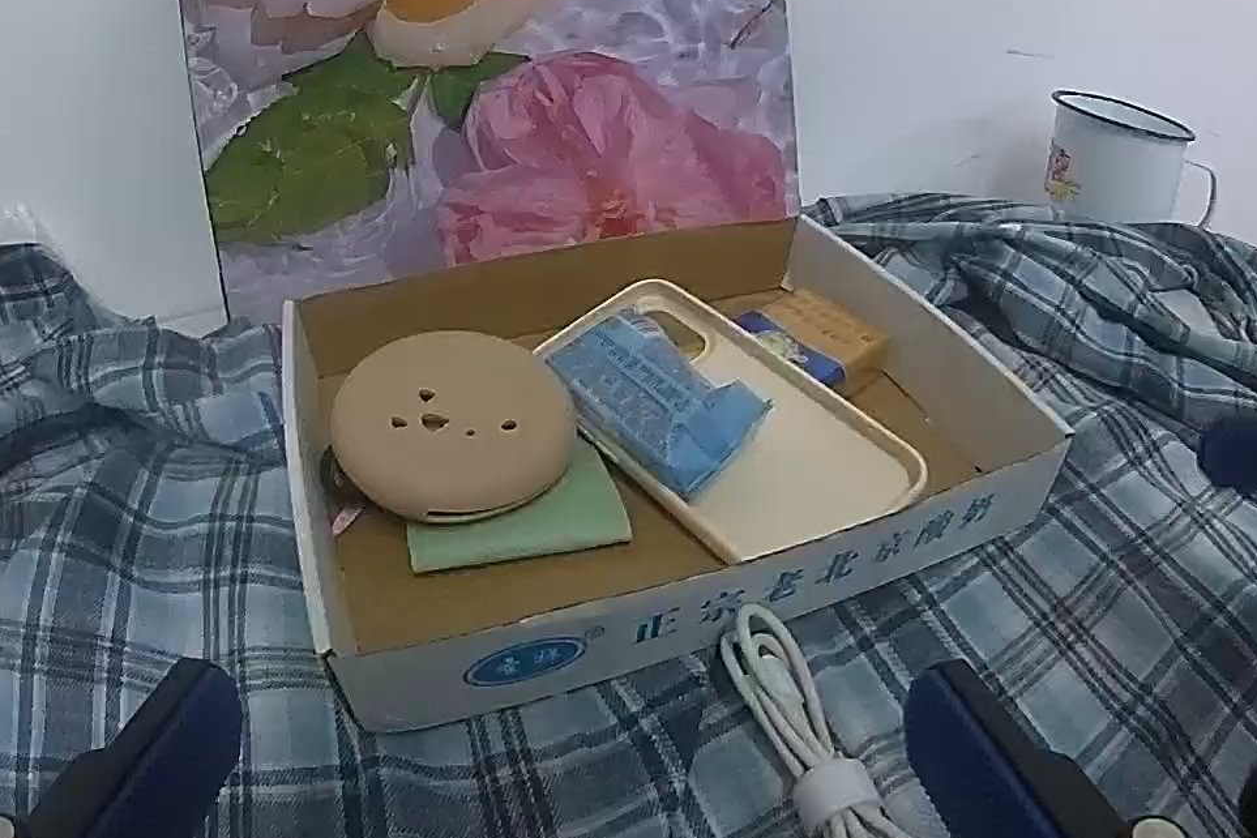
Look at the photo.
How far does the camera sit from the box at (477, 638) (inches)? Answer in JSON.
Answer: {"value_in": 7.1}
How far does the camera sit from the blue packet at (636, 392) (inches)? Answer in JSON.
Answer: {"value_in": 10.3}
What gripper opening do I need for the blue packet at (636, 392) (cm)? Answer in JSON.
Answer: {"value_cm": 3.8}
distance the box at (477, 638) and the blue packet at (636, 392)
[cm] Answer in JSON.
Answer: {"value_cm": 11.0}
